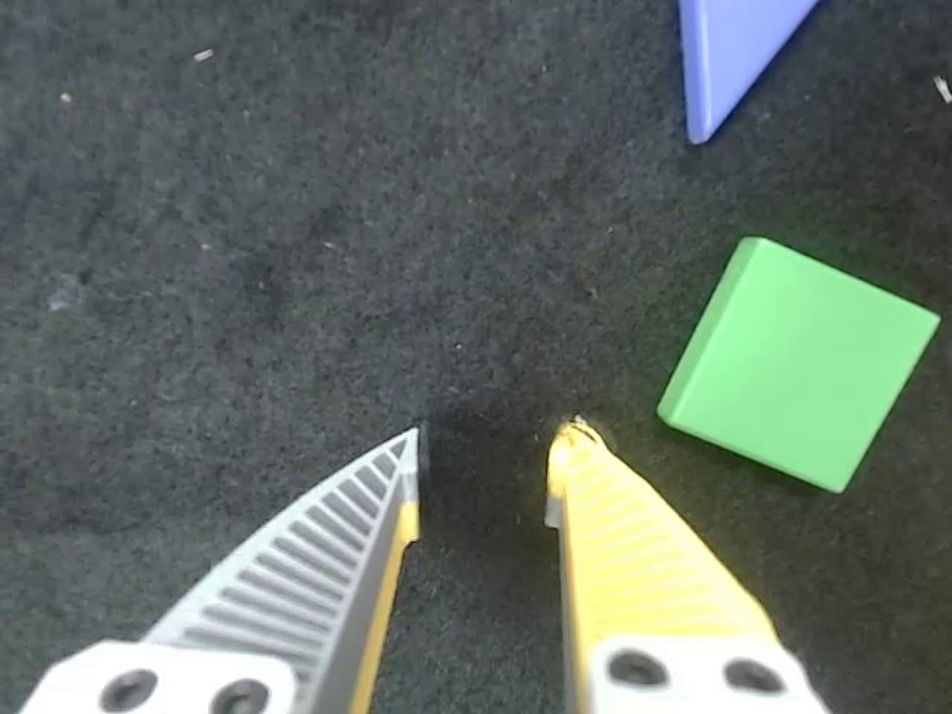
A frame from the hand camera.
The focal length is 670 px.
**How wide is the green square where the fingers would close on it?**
Approximately 3.9 centimeters.

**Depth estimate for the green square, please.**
Approximately 12.7 centimeters.

